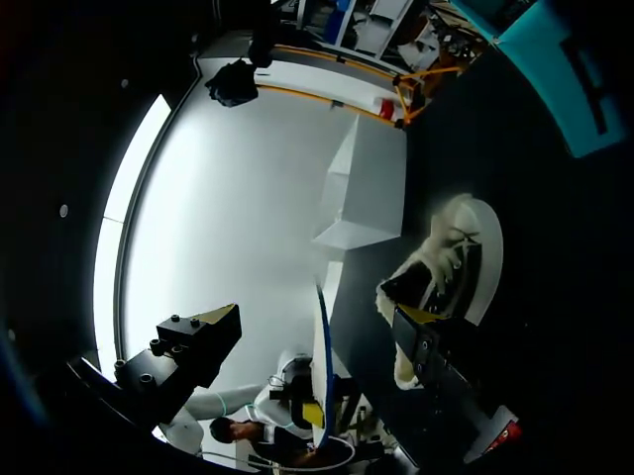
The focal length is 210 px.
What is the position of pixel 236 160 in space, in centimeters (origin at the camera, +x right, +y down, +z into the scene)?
(-70.2, -63.6, 161.0)

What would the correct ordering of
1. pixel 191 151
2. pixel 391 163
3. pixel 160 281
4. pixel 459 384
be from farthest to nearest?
1. pixel 191 151
2. pixel 160 281
3. pixel 391 163
4. pixel 459 384

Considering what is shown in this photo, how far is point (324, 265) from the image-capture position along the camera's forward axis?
1.65 metres

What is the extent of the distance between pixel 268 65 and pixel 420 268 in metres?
2.07

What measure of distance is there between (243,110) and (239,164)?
620 mm

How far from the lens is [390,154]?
45.7 cm

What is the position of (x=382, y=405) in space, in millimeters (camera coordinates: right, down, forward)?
(122, 324, 287)

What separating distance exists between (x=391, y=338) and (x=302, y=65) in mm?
2246

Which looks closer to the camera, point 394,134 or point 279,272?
point 394,134

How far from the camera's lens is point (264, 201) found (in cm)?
161.6

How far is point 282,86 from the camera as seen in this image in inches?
71.13

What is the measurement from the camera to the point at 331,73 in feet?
5.29

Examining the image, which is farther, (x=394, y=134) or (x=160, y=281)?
(x=160, y=281)

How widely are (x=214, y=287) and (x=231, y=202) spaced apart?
2.265 ft

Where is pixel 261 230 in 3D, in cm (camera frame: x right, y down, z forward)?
(-44.8, -4.2, 158.7)

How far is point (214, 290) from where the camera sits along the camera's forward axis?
146.0cm

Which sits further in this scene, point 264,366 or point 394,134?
point 264,366

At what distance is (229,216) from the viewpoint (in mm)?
1551

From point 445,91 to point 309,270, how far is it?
4.852ft

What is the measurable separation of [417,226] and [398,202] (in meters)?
0.09

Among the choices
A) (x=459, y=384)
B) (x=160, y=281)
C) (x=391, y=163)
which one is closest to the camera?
(x=459, y=384)

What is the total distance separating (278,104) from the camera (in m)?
1.74

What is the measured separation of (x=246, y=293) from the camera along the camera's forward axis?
1.51 metres
